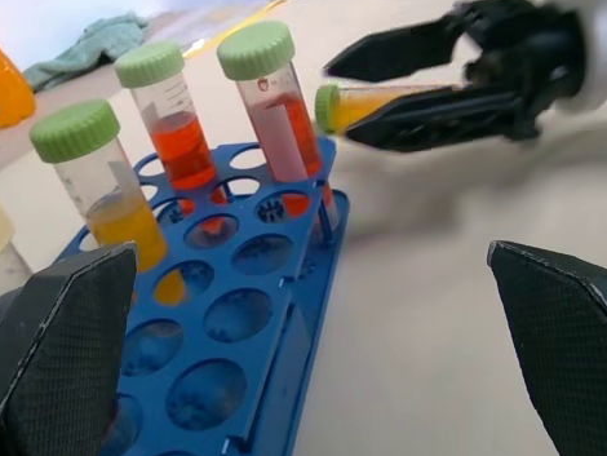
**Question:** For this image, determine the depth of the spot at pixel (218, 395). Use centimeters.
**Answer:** 16.8 cm

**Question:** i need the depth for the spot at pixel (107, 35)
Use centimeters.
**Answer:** 72.3 cm

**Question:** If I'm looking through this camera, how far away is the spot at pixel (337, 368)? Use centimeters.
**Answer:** 21.6 cm

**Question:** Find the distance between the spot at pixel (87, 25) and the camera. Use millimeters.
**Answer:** 766 mm

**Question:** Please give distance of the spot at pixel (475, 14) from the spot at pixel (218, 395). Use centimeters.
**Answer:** 23.0 cm

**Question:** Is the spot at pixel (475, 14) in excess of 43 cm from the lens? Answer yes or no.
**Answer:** no

